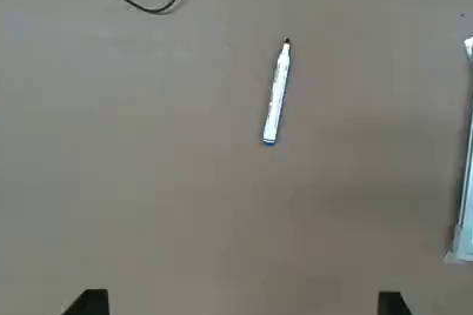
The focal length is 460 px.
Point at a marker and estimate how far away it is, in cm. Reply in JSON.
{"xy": [282, 64], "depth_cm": 57.4}
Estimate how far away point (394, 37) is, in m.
0.578
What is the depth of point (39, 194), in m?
0.604
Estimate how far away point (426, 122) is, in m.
0.596
